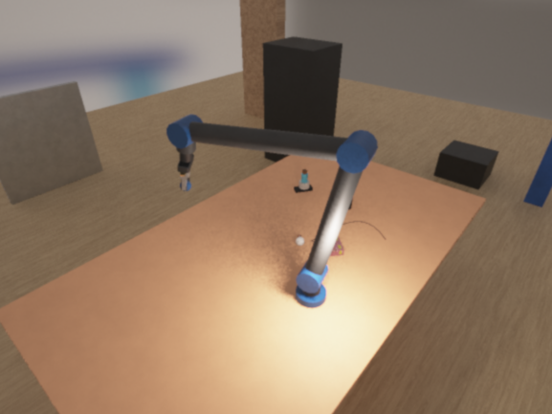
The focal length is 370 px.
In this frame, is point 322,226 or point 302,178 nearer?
point 322,226

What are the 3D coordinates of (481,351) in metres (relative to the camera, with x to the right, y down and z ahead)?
(1.069, 0.750, 1.910)

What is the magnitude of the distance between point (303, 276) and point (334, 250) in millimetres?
323

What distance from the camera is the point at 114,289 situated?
1385 millimetres

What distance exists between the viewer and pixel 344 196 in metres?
1.04

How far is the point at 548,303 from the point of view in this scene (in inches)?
85.77

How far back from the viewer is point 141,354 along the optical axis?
3.790ft

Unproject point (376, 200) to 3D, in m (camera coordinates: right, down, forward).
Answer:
(0.523, -0.035, 1.908)

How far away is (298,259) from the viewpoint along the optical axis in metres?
1.53

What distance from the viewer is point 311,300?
51.01 inches

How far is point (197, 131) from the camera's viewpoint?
1.16 m

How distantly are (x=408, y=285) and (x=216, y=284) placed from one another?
735mm

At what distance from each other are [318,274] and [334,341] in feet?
0.72

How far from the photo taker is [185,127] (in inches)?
45.63

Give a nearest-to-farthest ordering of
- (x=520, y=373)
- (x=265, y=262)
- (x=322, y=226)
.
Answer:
(x=322, y=226) < (x=265, y=262) < (x=520, y=373)

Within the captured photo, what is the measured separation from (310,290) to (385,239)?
0.54m

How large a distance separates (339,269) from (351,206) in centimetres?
45.5

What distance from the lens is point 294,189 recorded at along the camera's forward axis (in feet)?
6.52

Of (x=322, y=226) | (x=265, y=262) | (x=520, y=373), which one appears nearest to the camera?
(x=322, y=226)

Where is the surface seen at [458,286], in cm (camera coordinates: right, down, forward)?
(114.0, 49.5, 229.1)

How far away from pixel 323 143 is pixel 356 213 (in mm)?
886
